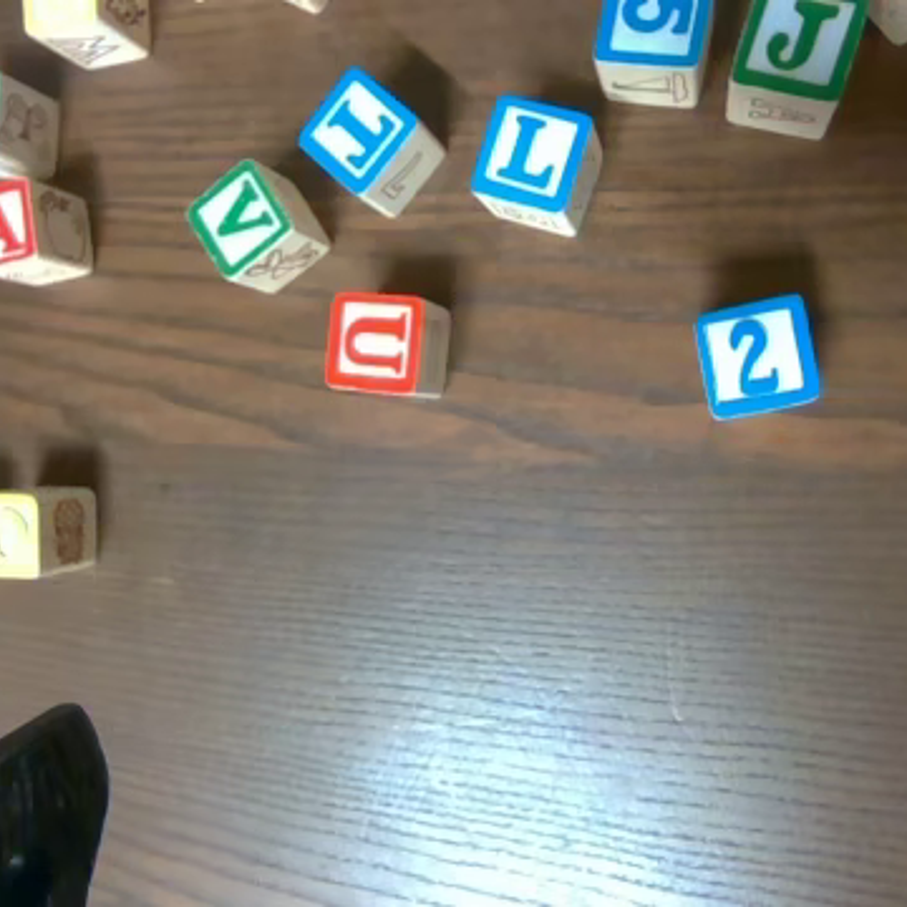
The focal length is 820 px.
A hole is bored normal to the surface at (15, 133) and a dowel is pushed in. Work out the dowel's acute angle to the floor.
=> Approximately 0 degrees.
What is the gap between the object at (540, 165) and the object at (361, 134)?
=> Approximately 0.021 metres.
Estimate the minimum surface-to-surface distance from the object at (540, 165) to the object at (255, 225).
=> Approximately 0.058 metres.
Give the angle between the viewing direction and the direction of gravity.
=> Approximately 17 degrees.
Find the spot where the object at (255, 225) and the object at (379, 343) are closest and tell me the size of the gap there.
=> Approximately 0.025 metres.
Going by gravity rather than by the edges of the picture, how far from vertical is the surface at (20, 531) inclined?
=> Approximately 86 degrees.
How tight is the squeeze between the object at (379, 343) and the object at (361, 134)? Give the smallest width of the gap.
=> Approximately 0.029 metres.
